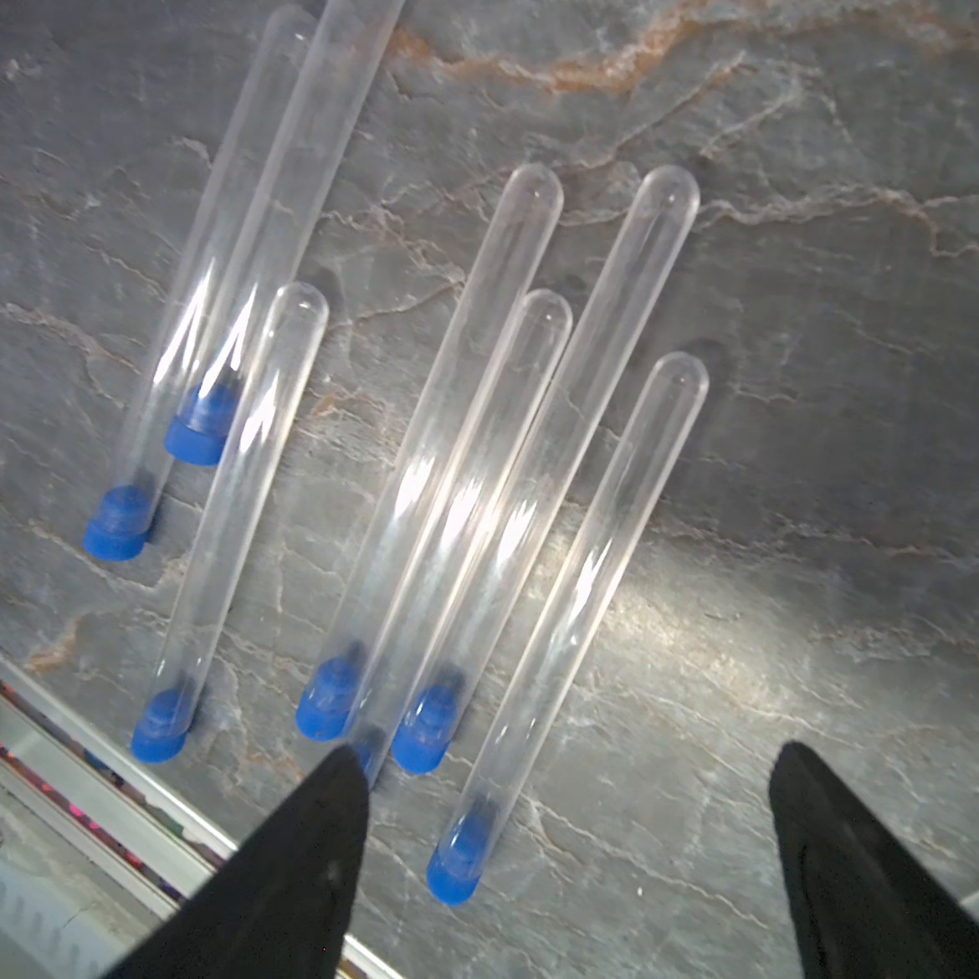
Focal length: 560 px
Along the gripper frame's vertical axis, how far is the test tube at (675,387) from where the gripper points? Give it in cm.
4.3 centimeters up
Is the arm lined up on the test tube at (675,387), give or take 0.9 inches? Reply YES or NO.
NO
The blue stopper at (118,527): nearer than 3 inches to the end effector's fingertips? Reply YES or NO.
NO
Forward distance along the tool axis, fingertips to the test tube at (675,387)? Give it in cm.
about 6.5 centimeters
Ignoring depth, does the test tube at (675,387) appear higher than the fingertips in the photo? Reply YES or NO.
YES
